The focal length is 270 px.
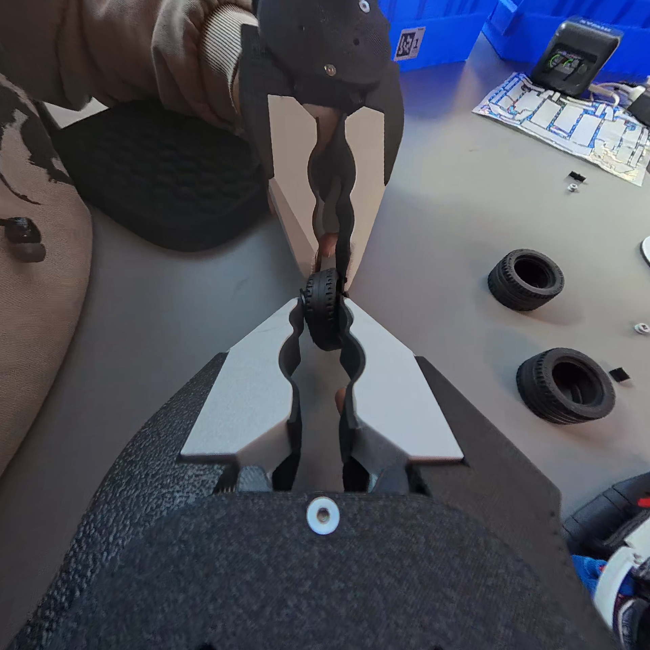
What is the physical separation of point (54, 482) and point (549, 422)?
0.270 metres

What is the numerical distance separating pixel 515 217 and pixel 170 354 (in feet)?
1.016

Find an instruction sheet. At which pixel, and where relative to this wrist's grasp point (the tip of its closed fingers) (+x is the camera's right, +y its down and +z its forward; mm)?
(569, 123), offset (314, -244, 196)

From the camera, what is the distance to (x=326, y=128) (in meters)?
0.171

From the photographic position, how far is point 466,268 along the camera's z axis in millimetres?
220

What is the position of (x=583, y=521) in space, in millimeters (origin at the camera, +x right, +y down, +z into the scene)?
(132, 101, 139)

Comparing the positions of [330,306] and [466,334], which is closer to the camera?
[330,306]

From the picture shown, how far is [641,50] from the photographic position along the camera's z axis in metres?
0.415

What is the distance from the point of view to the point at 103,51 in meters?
0.216

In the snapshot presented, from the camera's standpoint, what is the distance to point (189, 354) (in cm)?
16.7

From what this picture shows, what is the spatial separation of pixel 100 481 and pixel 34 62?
31.4 centimetres

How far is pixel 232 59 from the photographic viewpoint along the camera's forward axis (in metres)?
0.191

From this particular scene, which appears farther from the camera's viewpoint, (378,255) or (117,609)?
(378,255)

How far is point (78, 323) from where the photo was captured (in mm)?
170

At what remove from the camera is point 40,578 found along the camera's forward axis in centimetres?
11.5

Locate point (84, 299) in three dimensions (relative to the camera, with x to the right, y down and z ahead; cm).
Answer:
(-15.6, -1.7, 17.7)

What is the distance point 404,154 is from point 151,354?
0.298 meters
